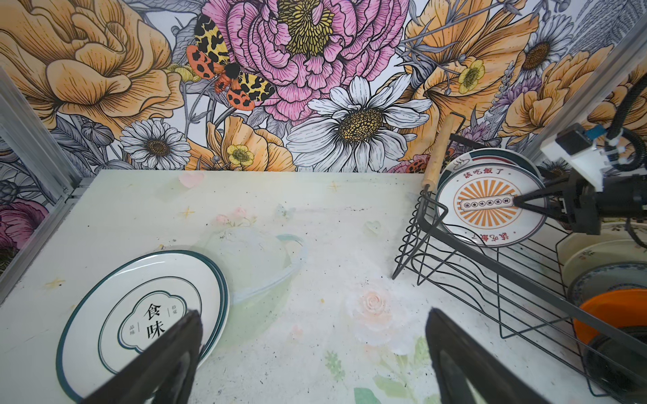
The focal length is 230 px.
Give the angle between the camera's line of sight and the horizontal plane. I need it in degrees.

around 46 deg

